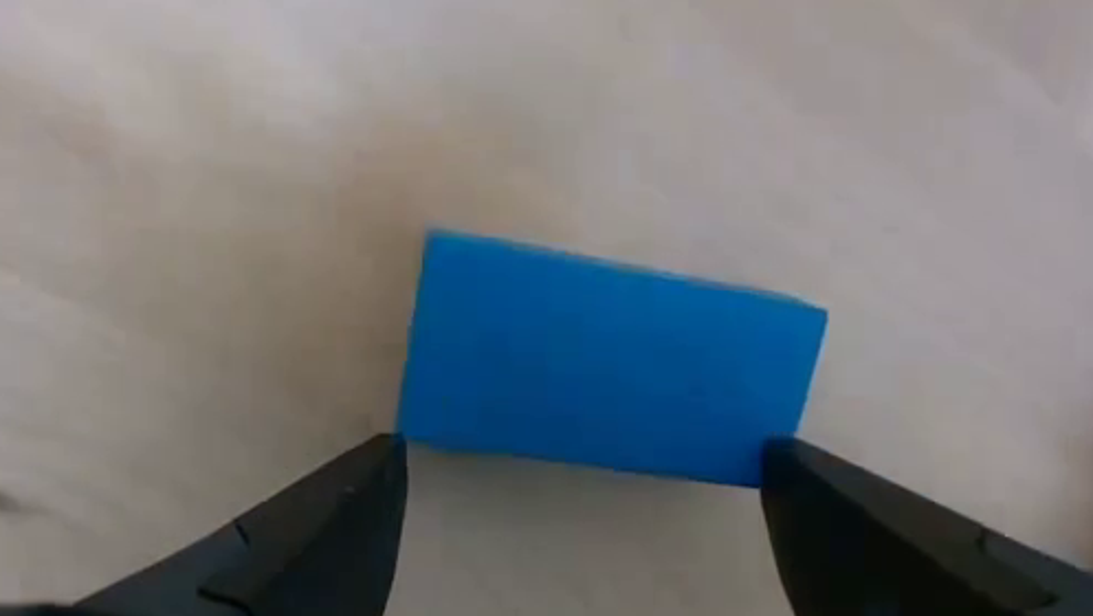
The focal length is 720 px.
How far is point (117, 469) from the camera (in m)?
0.109
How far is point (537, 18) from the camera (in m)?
0.100
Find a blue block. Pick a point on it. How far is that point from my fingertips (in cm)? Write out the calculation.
Where the fingertips would meet: pixel (584, 458), depth: about 10.9 cm
Blue block: pixel (597, 364), depth: about 9.4 cm
Ahead = object depth - fingertip depth = 9.4 - 10.9 = -1.5 cm
Right of the fingertips: about 0.0 cm
Down from the fingertips: about -1.5 cm
Total distance = sqrt(ahead^2 + right^2 + down^2) = sqrt((-1.5)^2 + 0.0^2 + (-1.5)^2) = 2.1 cm
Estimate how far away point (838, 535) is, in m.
0.083
